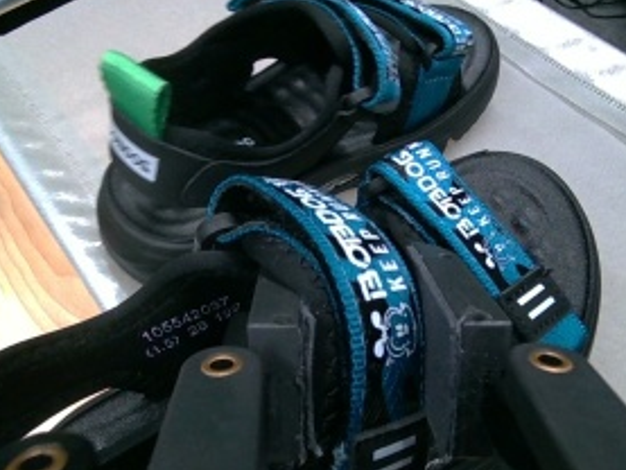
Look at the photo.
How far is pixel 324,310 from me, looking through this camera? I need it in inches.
3.3 inches.
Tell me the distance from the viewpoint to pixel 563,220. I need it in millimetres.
172 millimetres.
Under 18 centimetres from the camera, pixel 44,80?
No.
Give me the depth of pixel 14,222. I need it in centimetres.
44.2 centimetres.
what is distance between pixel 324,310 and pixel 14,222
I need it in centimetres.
45.0 centimetres.
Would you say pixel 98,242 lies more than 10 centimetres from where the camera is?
Yes.
